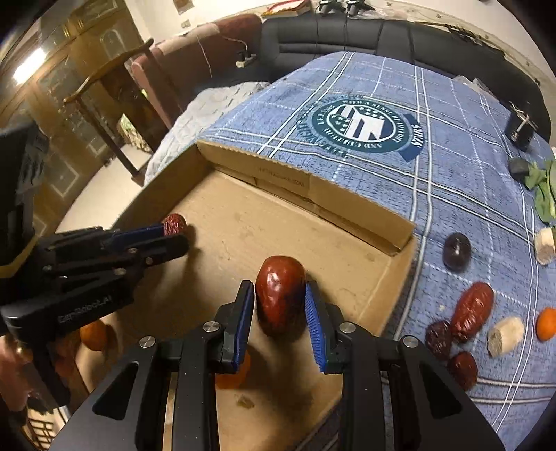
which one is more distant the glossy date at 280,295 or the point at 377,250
the point at 377,250
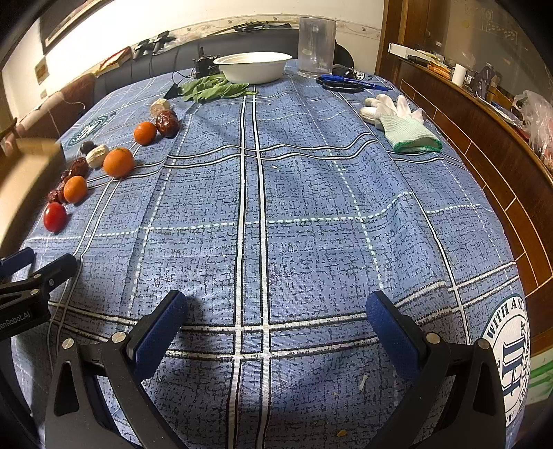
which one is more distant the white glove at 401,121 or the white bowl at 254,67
the white bowl
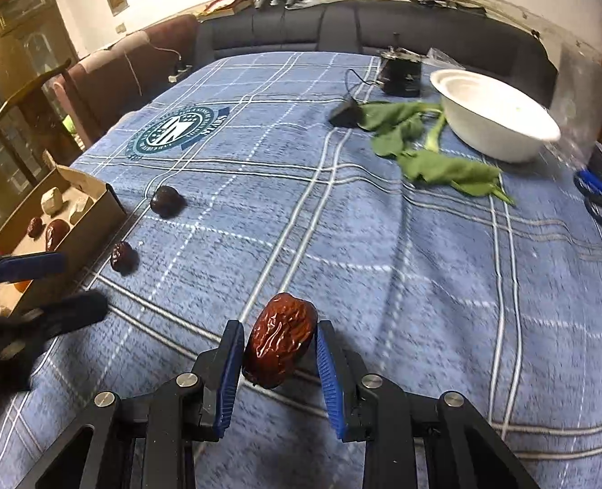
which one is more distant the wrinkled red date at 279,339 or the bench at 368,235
the bench
